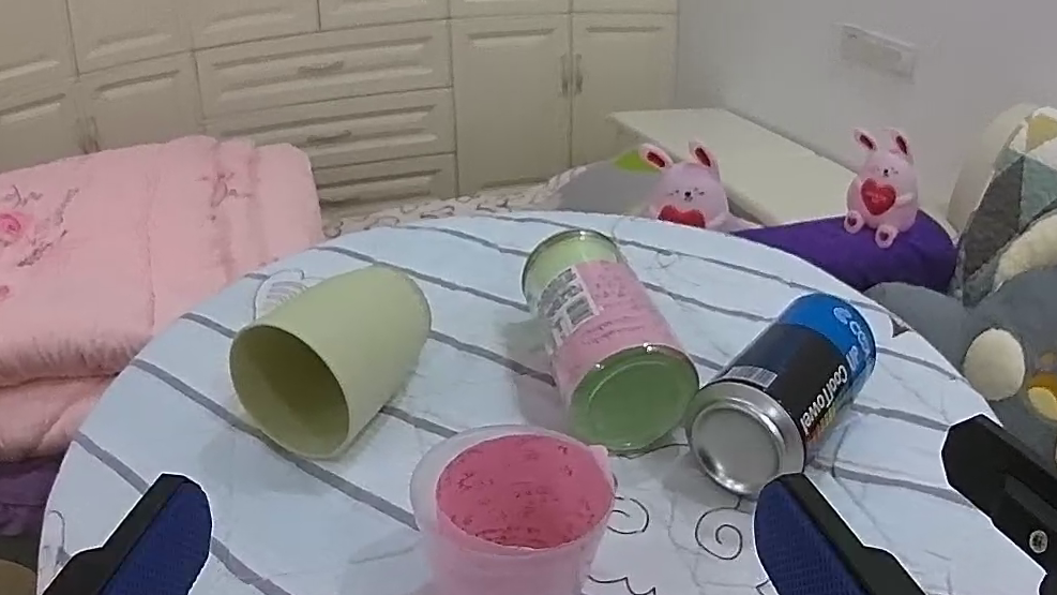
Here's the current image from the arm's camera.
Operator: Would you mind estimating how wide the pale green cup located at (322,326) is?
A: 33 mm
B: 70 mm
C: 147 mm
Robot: B
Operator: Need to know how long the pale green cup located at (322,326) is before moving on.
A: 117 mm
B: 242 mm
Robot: A
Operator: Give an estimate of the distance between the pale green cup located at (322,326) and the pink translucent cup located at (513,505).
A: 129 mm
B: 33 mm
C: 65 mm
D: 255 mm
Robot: A
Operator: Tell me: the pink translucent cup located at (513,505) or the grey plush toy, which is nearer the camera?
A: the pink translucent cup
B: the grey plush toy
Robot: A
